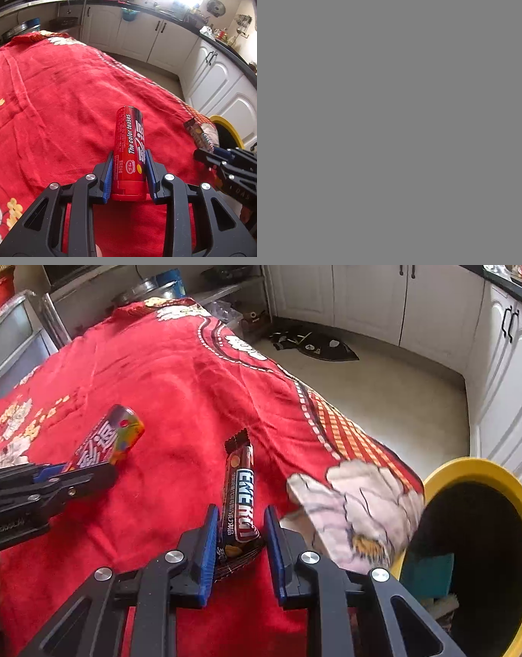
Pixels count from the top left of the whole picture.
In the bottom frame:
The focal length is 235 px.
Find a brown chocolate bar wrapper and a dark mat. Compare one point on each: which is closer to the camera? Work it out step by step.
Brown chocolate bar wrapper: pixel (239, 471), depth ≈ 11.9 cm
Dark mat: pixel (316, 346), depth ≈ 121.4 cm
Comparison: 11.9 < 121.4
Answer: brown chocolate bar wrapper
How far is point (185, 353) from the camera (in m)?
0.265
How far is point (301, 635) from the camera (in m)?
0.097
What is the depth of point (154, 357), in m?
0.268
